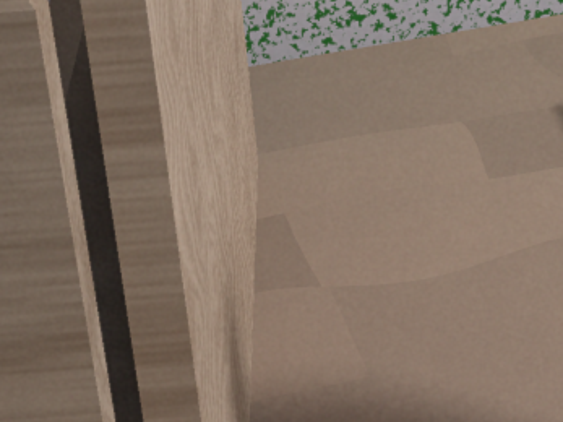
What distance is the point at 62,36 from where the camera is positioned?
338 mm

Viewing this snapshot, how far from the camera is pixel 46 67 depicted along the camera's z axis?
11.24 inches

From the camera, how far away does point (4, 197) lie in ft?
0.970

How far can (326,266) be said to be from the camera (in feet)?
1.680

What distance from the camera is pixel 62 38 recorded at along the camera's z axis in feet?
1.107

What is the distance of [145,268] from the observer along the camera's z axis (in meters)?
0.316

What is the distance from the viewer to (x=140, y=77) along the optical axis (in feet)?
0.976
